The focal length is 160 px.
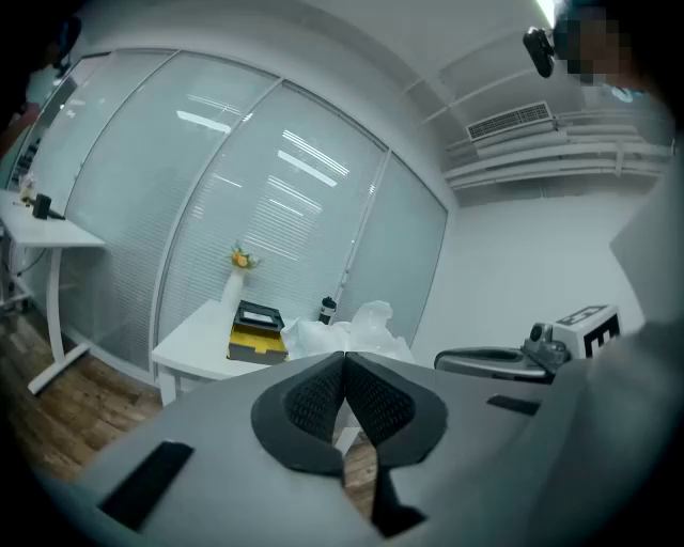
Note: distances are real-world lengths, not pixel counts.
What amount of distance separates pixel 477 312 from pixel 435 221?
105.8 centimetres

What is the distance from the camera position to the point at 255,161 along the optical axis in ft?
2.599

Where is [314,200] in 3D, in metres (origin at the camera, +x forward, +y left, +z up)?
(1.000, 0.185, 0.480)

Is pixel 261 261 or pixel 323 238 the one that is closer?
pixel 261 261

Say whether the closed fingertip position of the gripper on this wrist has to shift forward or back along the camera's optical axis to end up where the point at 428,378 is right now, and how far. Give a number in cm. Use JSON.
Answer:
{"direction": "back", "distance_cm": 5.0}

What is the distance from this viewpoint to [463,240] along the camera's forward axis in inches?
62.27

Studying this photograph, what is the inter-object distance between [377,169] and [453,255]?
1.242 meters

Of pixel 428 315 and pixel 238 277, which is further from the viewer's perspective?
pixel 428 315

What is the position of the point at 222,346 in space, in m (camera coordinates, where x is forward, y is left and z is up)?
(0.415, 0.380, -0.234)

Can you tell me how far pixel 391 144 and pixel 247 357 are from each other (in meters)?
1.865

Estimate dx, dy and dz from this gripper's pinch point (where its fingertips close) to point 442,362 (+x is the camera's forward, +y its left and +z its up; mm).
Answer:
(22, -91, -36)

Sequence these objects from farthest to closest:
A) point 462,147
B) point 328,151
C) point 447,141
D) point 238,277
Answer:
1. point 447,141
2. point 462,147
3. point 328,151
4. point 238,277

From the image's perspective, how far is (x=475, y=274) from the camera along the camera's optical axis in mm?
1373

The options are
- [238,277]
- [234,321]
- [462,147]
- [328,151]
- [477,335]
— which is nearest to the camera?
[234,321]

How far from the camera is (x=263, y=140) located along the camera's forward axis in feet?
2.583

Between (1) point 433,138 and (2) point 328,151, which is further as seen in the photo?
(1) point 433,138

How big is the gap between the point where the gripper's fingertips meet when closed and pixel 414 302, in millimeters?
1615

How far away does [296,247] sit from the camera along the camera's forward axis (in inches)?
38.44

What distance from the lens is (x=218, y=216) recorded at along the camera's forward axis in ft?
2.428

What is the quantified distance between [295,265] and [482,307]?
1655 mm

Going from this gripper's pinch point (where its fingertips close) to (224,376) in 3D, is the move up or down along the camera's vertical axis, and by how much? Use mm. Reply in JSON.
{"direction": "down", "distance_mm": 205}

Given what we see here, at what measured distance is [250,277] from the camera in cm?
86.2

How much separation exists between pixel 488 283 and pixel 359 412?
1.802 metres

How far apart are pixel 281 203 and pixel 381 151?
103.2 centimetres

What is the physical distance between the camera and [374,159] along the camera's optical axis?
120.1 centimetres

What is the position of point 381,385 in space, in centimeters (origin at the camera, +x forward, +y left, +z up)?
(6.7, -1.8, -5.4)

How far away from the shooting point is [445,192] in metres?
1.704
